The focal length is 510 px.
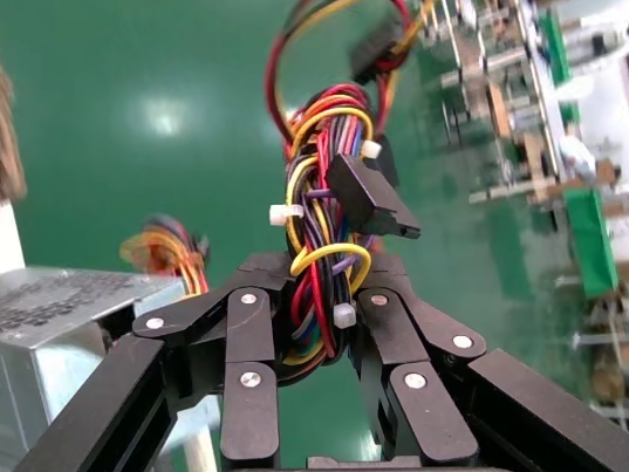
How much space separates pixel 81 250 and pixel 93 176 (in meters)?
0.246

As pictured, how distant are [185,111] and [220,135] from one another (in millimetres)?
189

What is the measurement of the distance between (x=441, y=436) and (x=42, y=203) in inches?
64.50

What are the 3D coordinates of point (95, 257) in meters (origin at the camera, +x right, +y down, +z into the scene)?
(-0.696, 0.067, 1.591)

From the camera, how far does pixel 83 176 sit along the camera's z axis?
1.597m

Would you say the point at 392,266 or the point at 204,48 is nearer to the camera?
the point at 392,266

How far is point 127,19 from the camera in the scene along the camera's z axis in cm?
182.0

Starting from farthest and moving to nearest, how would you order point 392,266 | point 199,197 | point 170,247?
1. point 199,197
2. point 170,247
3. point 392,266

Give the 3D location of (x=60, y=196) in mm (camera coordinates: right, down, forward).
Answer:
(-780, -122, 1529)

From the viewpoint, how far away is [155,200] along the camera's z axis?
5.914 ft

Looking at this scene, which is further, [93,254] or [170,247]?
[93,254]

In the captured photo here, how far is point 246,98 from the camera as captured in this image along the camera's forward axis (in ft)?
7.521

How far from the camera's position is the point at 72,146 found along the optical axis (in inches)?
62.22

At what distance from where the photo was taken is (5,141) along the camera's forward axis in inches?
13.24

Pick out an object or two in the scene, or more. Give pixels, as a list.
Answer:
- power supply (18, 347)

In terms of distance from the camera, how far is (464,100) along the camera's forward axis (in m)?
4.324

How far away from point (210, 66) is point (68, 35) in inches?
24.58

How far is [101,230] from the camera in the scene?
5.311 ft
